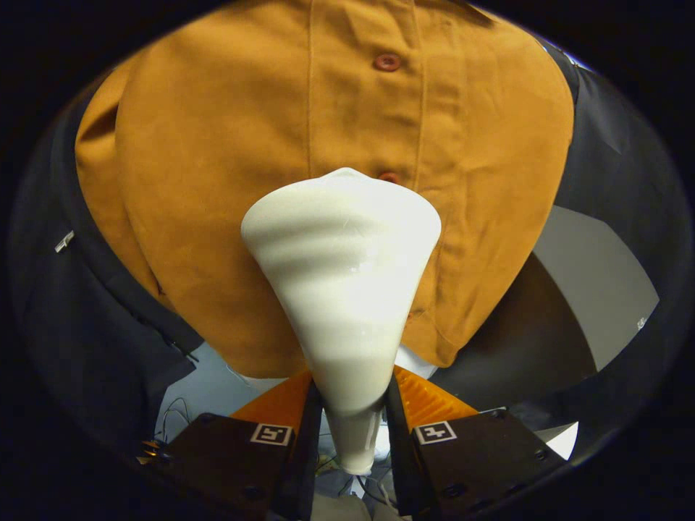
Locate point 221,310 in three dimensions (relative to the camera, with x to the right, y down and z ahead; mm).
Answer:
(-106, 47, 174)

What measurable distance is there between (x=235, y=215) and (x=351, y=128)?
0.095m

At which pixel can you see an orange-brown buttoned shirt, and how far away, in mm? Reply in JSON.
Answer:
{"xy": [233, 166], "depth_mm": 120}

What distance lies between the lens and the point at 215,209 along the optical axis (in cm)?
13.3

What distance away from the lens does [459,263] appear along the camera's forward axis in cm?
20.2

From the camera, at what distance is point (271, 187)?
0.138m

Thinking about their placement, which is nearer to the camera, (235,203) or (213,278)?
(235,203)

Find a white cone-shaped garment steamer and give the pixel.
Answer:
[343, 289]

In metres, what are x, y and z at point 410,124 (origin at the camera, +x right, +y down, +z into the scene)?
(0.037, -0.096, 0.118)

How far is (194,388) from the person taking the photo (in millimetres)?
811

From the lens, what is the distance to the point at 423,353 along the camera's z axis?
11.73 inches

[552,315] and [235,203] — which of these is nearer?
[235,203]

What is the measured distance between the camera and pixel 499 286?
21.6 cm

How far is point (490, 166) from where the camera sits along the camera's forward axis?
14.1 cm

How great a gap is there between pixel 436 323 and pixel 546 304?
0.432 ft

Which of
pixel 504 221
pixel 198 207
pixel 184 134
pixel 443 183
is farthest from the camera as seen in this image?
pixel 504 221

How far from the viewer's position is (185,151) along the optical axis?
10.1 cm

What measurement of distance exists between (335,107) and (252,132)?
0.050 m

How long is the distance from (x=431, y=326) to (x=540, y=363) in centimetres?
14.7
